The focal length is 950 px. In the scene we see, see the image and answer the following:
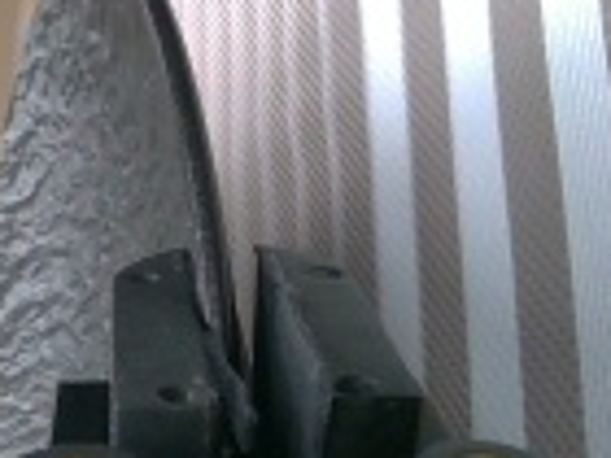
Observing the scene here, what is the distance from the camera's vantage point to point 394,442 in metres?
0.082

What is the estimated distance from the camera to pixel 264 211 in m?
0.243

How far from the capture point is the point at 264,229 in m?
0.242

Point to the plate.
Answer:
(76, 233)

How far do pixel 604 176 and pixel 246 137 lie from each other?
0.365ft

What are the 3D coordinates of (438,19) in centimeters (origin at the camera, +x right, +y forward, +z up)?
(2.5, 20.3, 4.1)

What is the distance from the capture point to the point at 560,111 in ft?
0.571

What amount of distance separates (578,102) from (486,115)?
0.066ft

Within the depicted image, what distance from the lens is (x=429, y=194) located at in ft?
0.643

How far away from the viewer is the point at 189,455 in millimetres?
82

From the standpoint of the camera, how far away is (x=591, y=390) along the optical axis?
6.26 inches

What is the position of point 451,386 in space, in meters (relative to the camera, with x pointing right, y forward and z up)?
(0.026, 0.183, -0.030)

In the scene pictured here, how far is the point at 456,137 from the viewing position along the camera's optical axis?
19.3cm

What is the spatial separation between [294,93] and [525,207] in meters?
0.081
